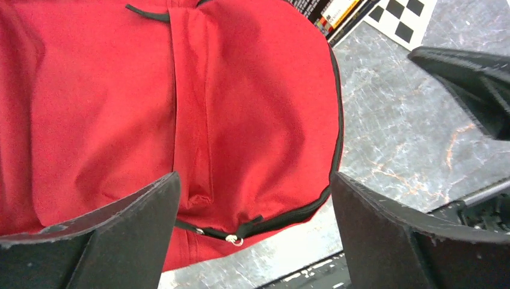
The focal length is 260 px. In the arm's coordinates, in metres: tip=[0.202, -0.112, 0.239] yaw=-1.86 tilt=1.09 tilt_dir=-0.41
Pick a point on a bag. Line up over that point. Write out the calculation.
Bag: pixel (188, 87)
Where the gripper would land: (226, 187)
Offset right in the image: about -0.047 m
Offset up in the image: about 0.110 m
Image right, in the arm's axes = (cos(yaw), sin(yaw)) = (cos(-1.86), sin(-1.86)) = (-0.285, -0.958)
Image up, in the arm's axes = (-sin(yaw), cos(yaw)) = (0.958, -0.285)
Move = offset right * image right + offset up * image up = -0.047 * (-0.285, -0.958) + 0.110 * (0.958, -0.285) = (0.119, 0.014) m
Goal = tip + move = (0.202, -0.112) + (0.119, 0.014) = (0.321, -0.098) m
Distance to move = sqrt(0.119^2 + 0.014^2) = 0.120 m
Lined up before moving (within 0.02 m)? 0.120 >= 0.02, so no
